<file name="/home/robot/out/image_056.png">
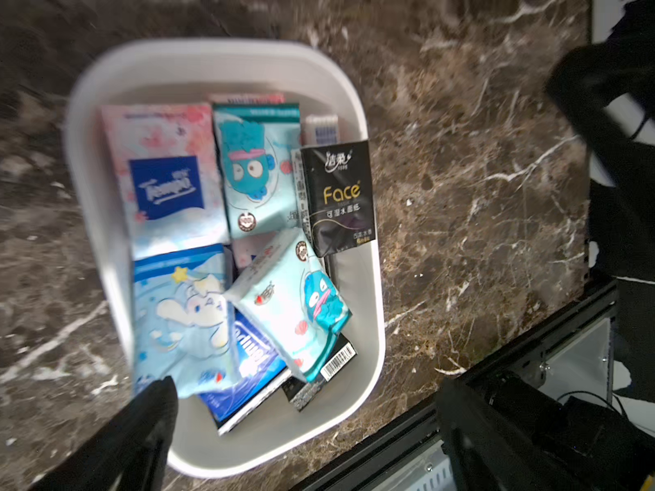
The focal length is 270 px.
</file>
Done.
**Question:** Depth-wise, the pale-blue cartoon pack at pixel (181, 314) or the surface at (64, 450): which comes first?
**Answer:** The pale-blue cartoon pack at pixel (181, 314).

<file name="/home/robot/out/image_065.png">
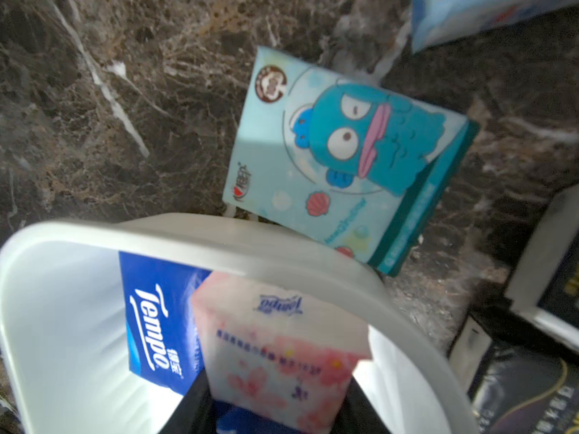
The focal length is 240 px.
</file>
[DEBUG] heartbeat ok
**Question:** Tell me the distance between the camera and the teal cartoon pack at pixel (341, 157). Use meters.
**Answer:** 0.082 m.

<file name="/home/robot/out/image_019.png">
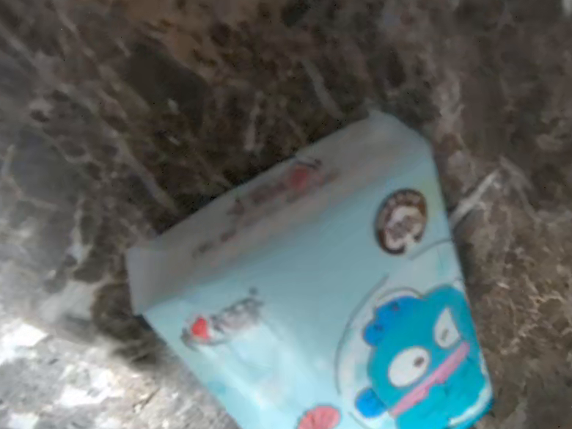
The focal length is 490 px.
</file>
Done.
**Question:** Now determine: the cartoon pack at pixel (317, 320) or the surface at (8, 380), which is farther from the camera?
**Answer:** The surface at (8, 380).

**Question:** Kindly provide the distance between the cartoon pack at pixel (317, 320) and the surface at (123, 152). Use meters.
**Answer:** 0.044 m.

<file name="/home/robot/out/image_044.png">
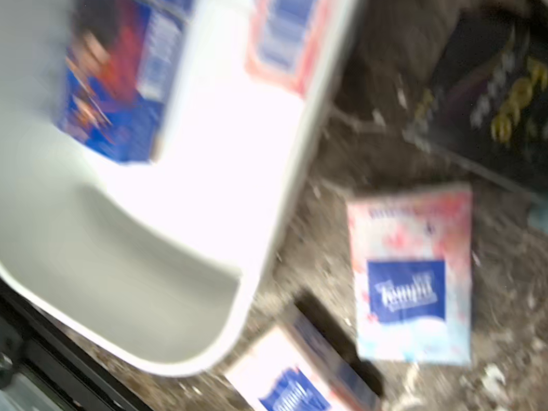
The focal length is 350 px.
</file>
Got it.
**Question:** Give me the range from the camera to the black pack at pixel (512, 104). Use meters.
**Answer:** 0.139 m.

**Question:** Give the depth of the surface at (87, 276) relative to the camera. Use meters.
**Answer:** 0.215 m.

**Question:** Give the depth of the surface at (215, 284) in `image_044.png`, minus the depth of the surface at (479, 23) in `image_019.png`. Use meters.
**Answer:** 0.117 m.

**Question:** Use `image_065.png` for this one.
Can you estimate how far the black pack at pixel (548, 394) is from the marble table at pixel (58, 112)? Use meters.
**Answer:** 0.261 m.

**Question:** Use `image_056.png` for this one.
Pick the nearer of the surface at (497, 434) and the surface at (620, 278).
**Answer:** The surface at (497, 434).

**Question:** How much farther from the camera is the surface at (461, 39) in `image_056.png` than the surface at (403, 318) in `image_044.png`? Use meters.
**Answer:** 0.129 m.

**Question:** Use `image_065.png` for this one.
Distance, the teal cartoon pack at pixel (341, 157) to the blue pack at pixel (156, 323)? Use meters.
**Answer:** 0.103 m.

